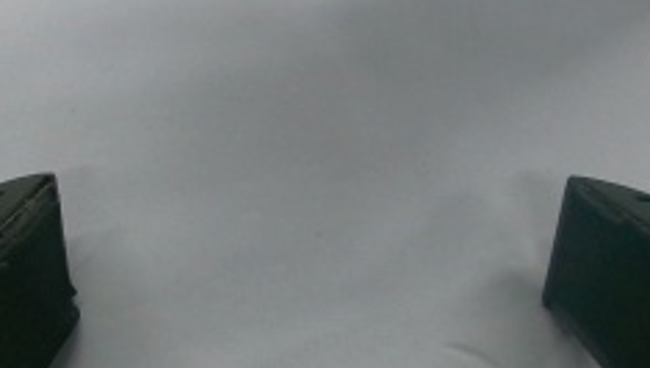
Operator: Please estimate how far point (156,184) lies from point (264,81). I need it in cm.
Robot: approximately 3.0 centimeters
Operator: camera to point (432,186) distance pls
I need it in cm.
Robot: approximately 11.2 centimeters
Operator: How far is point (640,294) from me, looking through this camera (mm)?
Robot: approximately 76 millimeters
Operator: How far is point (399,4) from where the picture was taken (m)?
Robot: approximately 0.132 meters
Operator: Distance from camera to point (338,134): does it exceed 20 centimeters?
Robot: no
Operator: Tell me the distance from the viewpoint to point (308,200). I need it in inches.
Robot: approximately 4.2 inches
